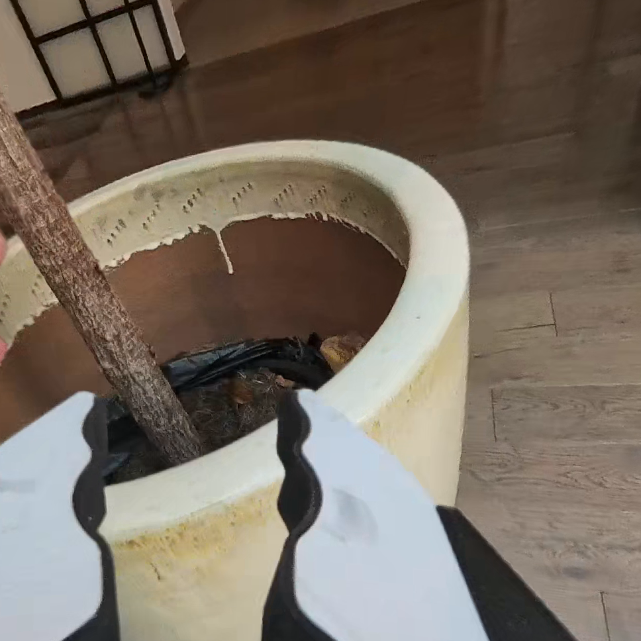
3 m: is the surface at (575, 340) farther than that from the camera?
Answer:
nope
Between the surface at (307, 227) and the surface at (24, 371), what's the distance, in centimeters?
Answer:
About 40.8 cm, straight-line.
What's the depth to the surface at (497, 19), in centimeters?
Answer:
Maybe 321.7 cm.
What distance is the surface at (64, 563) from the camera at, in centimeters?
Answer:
Its depth is about 6.7 cm.
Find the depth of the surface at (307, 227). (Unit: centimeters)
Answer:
Roughly 70.1 cm from the viewpoint.
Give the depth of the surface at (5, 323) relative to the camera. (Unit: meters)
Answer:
0.613 m, roughly.
